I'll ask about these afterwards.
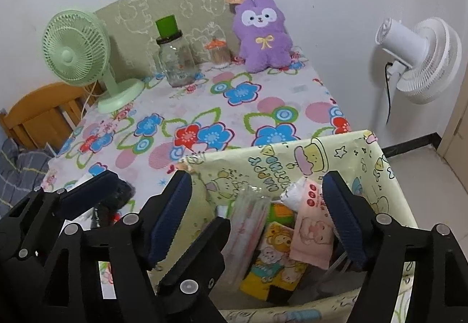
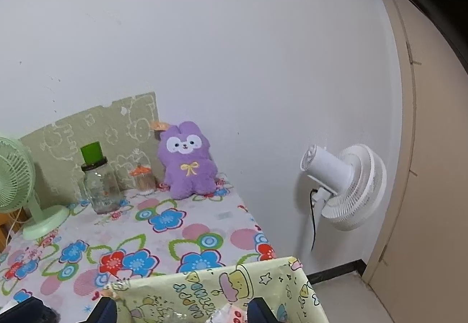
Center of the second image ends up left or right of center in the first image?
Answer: right
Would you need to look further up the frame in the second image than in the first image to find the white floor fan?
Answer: no
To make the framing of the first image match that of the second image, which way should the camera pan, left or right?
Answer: right
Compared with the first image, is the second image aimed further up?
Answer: yes
